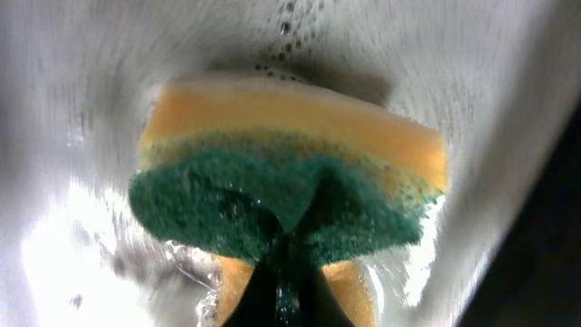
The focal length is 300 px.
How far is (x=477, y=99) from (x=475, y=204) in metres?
0.036

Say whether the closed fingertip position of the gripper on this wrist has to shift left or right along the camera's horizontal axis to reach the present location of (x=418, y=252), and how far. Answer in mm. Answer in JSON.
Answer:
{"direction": "right", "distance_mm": 46}

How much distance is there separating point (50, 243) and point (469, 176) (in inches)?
5.34

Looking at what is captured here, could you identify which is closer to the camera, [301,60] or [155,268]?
[301,60]

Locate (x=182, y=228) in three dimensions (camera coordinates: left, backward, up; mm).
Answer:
(31, -83, -18)

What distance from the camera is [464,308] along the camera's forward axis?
0.112 meters

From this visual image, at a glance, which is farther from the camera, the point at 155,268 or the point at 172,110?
the point at 155,268

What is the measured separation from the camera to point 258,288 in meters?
0.069

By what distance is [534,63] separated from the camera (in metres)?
0.082

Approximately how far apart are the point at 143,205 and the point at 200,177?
0.78 inches

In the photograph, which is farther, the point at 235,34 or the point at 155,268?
the point at 155,268

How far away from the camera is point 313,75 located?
0.080 m

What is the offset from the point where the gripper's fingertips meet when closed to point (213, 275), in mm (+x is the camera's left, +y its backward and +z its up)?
(26, -7, -5)

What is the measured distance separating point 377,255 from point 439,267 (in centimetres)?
2.6

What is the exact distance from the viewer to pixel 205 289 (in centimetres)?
10.4

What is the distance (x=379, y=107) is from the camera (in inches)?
3.17

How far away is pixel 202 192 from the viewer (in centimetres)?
7.9

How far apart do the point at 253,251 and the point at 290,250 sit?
1.1 cm

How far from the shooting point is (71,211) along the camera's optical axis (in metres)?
0.089

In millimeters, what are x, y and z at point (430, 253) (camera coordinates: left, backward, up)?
(-50, -105, -32)

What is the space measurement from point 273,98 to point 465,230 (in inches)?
3.19

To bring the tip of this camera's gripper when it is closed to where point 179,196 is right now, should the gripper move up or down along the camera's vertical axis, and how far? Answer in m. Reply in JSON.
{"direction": "up", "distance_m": 0.025}

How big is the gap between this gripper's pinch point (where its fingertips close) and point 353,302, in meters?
0.026

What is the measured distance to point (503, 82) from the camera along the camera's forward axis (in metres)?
0.084

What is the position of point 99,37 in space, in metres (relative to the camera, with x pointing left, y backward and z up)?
(0.047, -0.072, 0.031)
